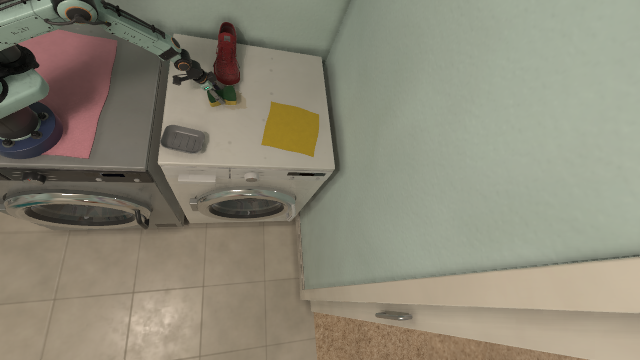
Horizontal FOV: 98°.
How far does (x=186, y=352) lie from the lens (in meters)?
1.410

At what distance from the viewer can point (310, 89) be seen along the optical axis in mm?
1171

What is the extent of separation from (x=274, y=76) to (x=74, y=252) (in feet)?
4.444

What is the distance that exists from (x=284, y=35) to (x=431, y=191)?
3.050 feet

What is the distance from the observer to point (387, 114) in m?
0.794

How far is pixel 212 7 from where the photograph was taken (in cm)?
103.2

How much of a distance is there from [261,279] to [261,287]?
0.143ft

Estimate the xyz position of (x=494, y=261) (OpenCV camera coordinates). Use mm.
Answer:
(289, 135, 465)

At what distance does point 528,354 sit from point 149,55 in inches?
110.95

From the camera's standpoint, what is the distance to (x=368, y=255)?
2.905 feet

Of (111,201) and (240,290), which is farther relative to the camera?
(240,290)

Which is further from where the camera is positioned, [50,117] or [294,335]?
[294,335]

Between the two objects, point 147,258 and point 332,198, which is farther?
point 147,258

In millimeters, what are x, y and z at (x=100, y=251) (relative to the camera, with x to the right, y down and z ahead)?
(-1142, 372, 1462)

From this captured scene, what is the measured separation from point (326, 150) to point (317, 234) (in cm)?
50.4

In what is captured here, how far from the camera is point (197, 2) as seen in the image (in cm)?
101.0

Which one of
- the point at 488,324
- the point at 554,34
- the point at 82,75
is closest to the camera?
the point at 554,34

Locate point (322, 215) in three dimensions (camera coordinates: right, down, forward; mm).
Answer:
(12, 169, 1334)

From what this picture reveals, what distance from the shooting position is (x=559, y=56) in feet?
1.240

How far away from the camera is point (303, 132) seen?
1.081m

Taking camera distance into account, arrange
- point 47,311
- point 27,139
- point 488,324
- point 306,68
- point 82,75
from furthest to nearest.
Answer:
point 47,311 → point 306,68 → point 82,75 → point 27,139 → point 488,324

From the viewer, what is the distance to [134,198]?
1.128m

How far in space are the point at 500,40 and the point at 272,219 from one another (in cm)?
146.8
